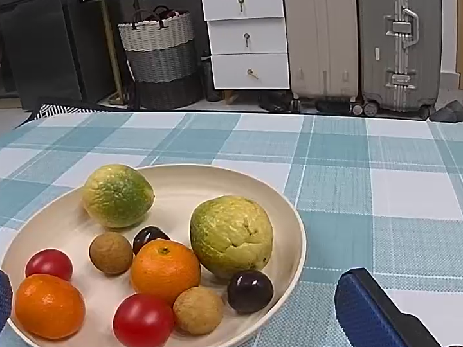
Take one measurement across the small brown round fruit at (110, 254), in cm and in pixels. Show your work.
True size ≈ 3.0 cm
Opposite edges: (110, 232), (110, 275)
Size in the image = 275 − 232 = 43 px
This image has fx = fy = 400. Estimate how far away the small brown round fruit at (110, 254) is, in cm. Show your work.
Depth = focal length × true size / size in the image = 400 × 3.0 / 43 = 27.9 cm
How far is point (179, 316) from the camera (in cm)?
20.3
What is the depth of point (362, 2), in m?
1.40
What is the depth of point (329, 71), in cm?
164.4
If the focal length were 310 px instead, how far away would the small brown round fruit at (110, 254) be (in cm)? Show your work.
Depth = focal length × true size / size in the image = 310 × 3.0 / 43 = 21.6 cm
